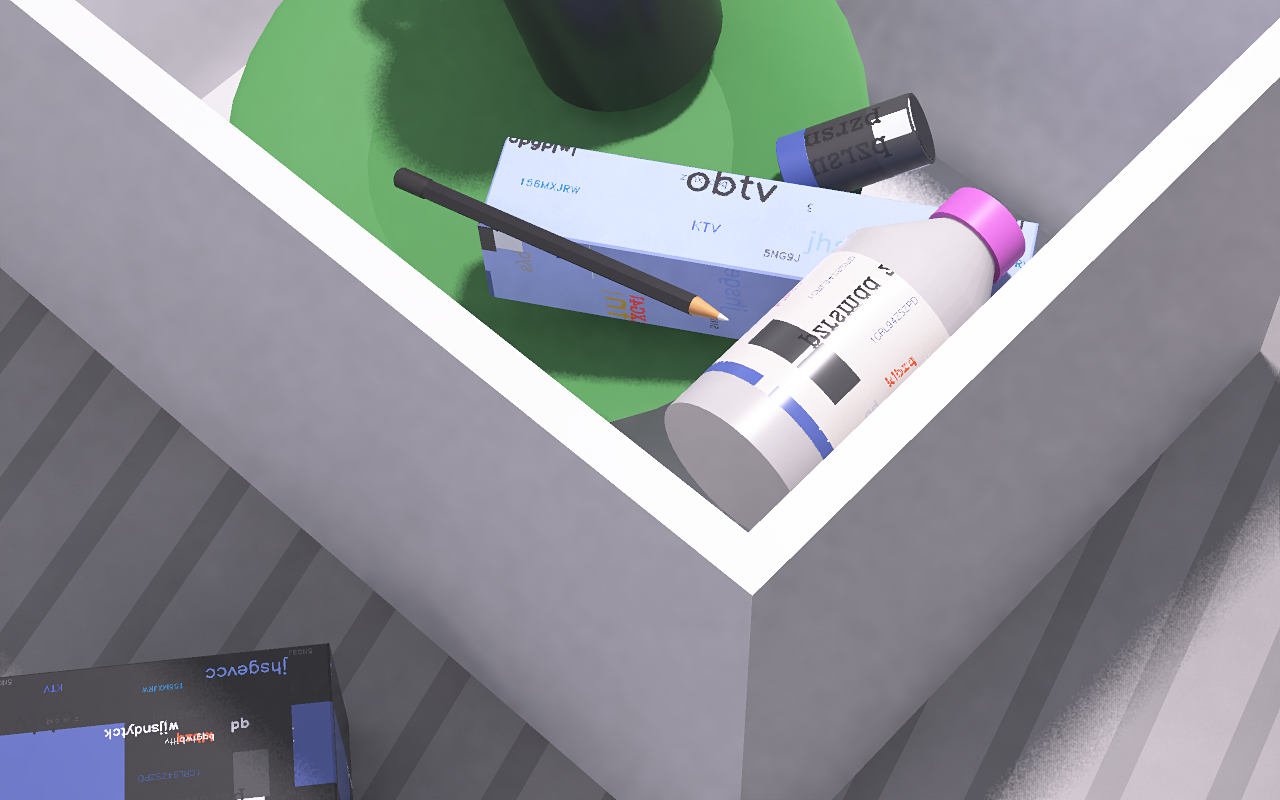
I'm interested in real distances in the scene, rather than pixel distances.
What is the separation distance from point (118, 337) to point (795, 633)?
1.102 feet

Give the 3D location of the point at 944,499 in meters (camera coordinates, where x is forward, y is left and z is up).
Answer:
(0.771, -0.091, -0.030)

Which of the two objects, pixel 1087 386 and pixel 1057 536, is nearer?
pixel 1087 386

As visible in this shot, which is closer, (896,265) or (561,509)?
(561,509)

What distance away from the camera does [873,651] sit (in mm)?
814

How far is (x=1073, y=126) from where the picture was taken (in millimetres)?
953

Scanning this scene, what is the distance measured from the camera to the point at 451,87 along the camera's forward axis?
0.966 metres

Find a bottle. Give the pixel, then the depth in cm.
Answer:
(837, 350), 78.1 cm

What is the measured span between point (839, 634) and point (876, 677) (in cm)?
6.9

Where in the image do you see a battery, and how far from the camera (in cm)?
(859, 147), 89.1 cm

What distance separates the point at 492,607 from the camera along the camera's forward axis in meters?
0.849

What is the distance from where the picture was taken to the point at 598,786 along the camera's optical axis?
0.893 metres

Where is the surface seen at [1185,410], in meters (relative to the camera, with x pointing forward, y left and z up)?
(0.948, -0.200, -0.004)

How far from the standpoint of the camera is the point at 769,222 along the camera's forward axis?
86.2cm

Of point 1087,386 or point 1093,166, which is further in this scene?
point 1093,166

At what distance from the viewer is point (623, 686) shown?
0.807 meters

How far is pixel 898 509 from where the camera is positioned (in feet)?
2.429

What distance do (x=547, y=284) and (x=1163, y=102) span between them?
225 millimetres

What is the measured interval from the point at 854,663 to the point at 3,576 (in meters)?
0.327
